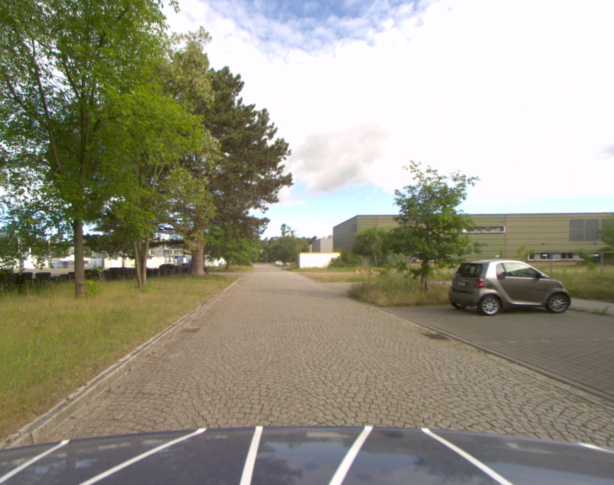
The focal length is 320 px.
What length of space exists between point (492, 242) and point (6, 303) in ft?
249

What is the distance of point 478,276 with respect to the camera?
9.92 m

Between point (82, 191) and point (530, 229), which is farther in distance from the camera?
point (530, 229)

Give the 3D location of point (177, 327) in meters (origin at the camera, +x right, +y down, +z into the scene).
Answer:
(-3.30, 2.13, 7.61)

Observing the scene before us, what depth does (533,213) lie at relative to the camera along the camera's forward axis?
7123cm

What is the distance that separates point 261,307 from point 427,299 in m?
5.92

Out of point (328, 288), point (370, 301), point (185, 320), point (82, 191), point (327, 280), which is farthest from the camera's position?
point (327, 280)

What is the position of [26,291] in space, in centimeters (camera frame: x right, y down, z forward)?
(-968, 166, 974)

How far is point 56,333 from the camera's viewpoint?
563cm

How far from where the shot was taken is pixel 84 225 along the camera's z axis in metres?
10.6

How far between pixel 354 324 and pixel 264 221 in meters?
22.0

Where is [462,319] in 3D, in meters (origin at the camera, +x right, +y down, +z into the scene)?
(4.33, 2.25, 9.92)

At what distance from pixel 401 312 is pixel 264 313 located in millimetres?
4673

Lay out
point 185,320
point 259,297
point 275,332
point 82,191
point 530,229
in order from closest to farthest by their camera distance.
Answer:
point 275,332
point 185,320
point 82,191
point 259,297
point 530,229

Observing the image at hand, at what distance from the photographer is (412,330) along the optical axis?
8.63m

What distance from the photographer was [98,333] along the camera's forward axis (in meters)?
5.61

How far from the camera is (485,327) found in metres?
8.91

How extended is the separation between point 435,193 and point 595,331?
700 cm

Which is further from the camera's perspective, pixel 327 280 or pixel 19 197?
pixel 327 280

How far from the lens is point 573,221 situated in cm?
7226

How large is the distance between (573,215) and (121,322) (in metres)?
86.0

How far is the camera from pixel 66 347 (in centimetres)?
480

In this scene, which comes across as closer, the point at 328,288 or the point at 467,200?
the point at 467,200
